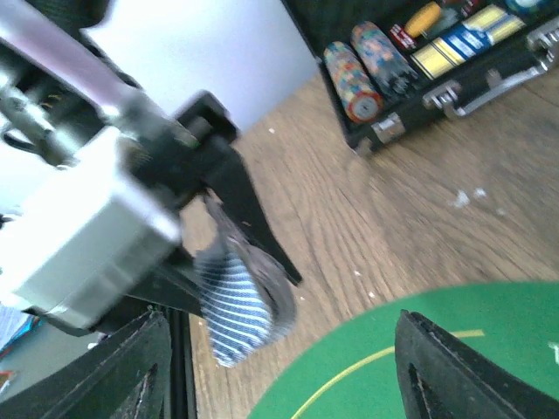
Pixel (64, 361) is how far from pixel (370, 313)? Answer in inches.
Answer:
20.5 inches
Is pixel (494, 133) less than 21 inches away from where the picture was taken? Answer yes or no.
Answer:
Yes
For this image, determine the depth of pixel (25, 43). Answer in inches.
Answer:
3.1 inches
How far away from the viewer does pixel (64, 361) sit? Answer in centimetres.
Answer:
54.6 centimetres
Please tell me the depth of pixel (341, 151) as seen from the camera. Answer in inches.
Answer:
16.6 inches
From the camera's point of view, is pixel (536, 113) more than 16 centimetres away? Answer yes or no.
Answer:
Yes
